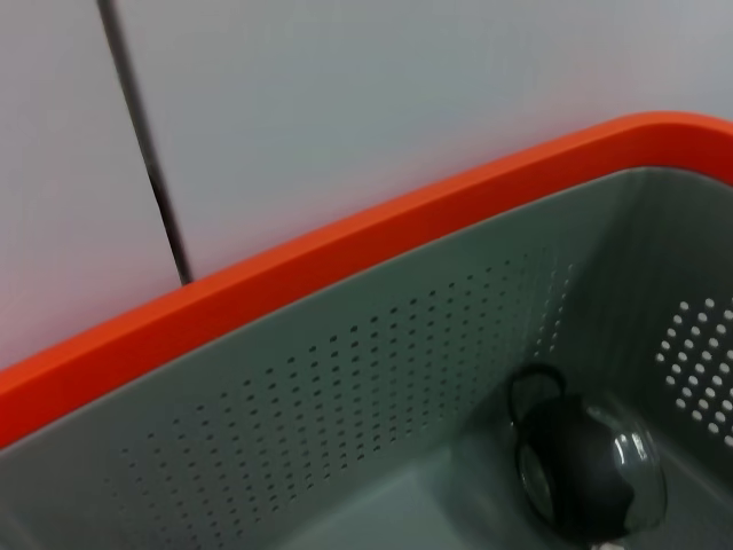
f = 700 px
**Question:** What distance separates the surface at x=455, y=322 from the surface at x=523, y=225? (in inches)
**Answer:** 2.3 in

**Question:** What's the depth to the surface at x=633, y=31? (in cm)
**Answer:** 29.4 cm

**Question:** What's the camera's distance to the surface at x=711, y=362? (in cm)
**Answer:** 35.6 cm

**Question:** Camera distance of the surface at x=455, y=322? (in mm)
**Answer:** 331 mm

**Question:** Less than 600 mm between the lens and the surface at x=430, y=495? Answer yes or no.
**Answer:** yes

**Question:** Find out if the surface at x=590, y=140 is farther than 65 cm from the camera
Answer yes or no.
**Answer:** no

